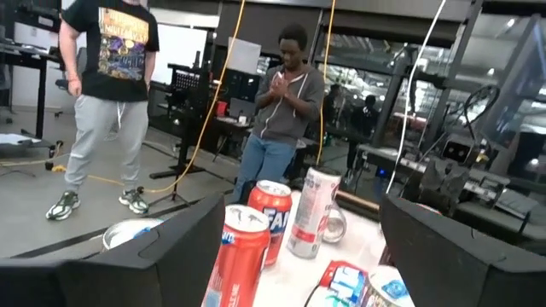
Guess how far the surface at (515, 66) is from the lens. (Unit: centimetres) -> 92.8 cm
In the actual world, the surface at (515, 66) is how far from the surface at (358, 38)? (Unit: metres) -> 2.422 m
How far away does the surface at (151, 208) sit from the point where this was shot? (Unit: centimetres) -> 221.0 cm
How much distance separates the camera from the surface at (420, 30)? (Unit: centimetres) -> 252.4 cm
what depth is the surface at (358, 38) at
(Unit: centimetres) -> 311.6 cm
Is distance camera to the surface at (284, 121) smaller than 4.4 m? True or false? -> True
